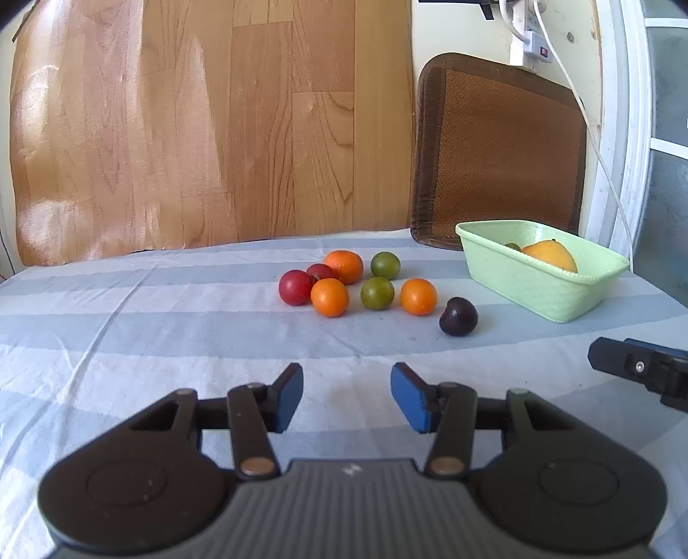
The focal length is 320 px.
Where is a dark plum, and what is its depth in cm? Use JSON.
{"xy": [458, 316], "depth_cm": 22.2}
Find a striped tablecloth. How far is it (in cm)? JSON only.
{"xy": [129, 327], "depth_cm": 22.6}
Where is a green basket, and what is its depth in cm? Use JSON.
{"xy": [538, 284], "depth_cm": 24.5}
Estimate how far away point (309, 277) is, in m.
0.266
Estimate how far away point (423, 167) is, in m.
0.453
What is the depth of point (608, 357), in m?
0.127
